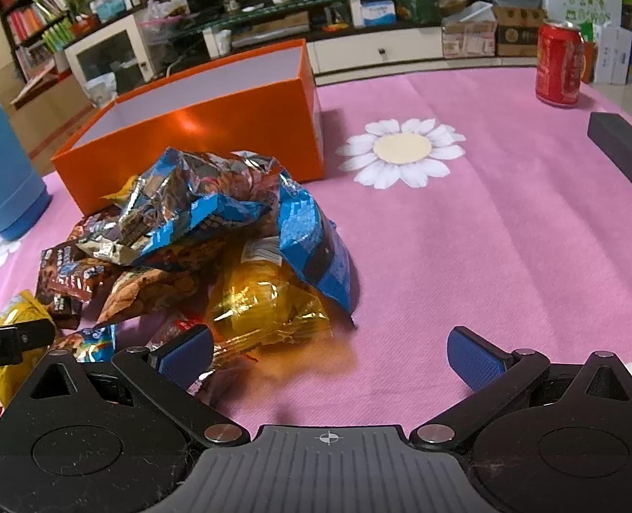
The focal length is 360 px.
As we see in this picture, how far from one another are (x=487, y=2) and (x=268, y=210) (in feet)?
5.71

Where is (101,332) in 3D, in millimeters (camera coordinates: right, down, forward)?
(-161, 57, 233)

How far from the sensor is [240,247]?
0.736 feet

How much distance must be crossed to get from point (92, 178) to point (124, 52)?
5.533 feet

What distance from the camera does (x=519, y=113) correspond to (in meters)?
0.38

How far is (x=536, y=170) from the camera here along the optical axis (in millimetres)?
293

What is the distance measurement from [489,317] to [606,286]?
0.10 meters

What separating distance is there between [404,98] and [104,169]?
1.268 ft

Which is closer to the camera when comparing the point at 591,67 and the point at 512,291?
the point at 512,291

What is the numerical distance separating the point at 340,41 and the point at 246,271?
150.7 cm

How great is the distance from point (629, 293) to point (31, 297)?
0.51 meters

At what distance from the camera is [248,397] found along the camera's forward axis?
204 millimetres

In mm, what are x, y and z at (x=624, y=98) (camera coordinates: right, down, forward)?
(1541, -787, 1178)

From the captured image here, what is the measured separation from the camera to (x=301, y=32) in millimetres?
1399

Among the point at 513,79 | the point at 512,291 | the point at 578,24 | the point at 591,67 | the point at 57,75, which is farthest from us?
the point at 57,75

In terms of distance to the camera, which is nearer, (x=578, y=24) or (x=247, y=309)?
(x=247, y=309)

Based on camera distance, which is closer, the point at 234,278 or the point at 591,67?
the point at 234,278

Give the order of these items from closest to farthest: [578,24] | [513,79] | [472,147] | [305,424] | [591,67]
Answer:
[305,424], [472,147], [513,79], [578,24], [591,67]

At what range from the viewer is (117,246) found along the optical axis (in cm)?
25.6

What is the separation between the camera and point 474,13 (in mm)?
1235

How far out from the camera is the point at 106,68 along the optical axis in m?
1.53

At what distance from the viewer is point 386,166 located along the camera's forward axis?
34.0 centimetres

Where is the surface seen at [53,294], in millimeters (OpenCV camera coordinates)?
(-251, 38, 277)
